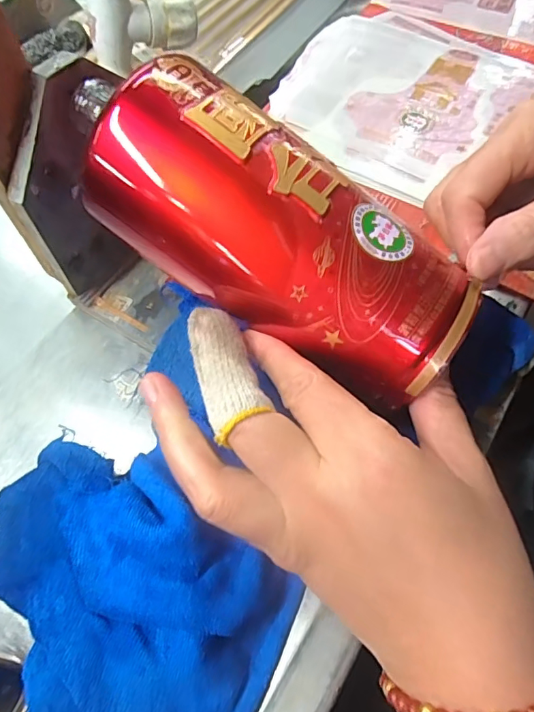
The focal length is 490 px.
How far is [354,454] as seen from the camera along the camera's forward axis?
0.535 feet

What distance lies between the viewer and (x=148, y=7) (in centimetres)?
35.8

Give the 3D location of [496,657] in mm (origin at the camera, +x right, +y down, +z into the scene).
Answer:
(74, 97, 156)

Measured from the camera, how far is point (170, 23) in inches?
14.27

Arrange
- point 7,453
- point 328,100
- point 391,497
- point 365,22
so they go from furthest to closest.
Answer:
point 365,22 > point 328,100 > point 7,453 > point 391,497

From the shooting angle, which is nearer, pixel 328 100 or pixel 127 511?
pixel 127 511

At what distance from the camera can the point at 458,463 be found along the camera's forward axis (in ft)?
0.62

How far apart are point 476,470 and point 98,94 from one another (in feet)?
0.74

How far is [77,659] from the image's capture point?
18.7 centimetres

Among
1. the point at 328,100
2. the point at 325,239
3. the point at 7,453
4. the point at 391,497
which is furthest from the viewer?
the point at 328,100

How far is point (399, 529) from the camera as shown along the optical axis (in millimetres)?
156

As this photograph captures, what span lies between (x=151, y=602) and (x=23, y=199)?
18.5 cm

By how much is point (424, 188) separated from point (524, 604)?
0.860 feet

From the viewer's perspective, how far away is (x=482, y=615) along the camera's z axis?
0.513ft

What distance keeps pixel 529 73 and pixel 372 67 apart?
12.5cm

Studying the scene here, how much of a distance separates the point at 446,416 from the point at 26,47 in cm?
41.0

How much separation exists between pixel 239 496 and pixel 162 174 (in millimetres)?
134

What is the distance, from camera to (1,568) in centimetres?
21.8

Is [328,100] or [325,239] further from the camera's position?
[328,100]

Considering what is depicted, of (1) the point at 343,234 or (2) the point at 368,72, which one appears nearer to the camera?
(1) the point at 343,234

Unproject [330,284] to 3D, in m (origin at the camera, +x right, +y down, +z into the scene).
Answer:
(0.025, -0.027, 0.188)

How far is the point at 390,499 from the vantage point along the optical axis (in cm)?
15.6

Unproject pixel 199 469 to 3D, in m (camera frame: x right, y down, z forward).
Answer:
(-0.024, 0.039, 0.170)
